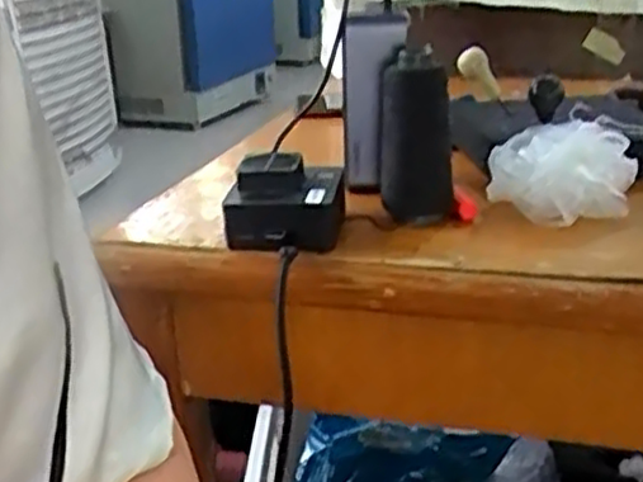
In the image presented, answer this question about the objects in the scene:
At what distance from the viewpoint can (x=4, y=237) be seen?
0.828 ft

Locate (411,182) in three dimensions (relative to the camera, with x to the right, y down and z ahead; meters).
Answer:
(0.063, -0.041, 0.612)

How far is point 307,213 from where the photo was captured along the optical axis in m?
0.554

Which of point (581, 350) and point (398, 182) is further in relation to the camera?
point (398, 182)

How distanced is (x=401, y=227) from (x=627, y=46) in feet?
2.201

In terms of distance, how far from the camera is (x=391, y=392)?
1.886ft

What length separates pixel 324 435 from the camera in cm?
82.3

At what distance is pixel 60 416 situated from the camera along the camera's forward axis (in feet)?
0.958

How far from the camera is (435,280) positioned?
52.1 cm

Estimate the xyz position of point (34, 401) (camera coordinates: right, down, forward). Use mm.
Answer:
(-90, 51, 277)

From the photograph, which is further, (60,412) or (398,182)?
(398,182)

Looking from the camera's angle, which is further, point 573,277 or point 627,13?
point 627,13

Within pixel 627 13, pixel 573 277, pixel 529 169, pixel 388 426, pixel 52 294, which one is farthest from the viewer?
pixel 627 13

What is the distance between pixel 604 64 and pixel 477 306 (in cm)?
75.5

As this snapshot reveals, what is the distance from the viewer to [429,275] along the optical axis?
52.5cm

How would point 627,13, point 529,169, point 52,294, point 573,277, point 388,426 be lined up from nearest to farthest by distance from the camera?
point 52,294, point 573,277, point 529,169, point 388,426, point 627,13

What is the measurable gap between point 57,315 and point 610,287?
0.327m

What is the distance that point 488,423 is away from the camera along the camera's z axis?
55.1 centimetres

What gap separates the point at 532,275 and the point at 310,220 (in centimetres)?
14.3

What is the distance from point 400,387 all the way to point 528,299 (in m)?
0.115

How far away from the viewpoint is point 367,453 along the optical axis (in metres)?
0.807

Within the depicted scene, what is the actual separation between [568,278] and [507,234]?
88 millimetres

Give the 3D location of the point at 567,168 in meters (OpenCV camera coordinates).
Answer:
(0.169, -0.050, 0.594)
